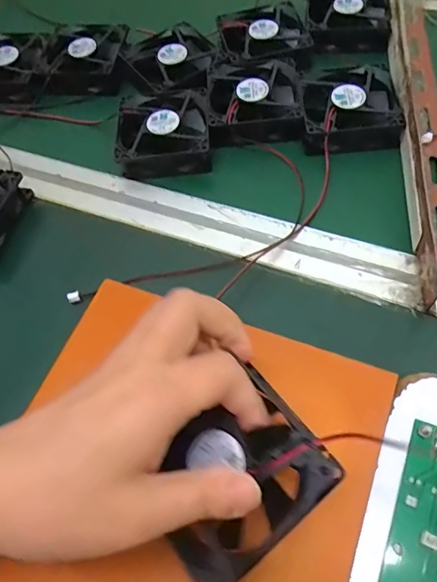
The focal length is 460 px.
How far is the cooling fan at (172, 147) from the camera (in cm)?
40.7
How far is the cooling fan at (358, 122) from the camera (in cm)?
39.8
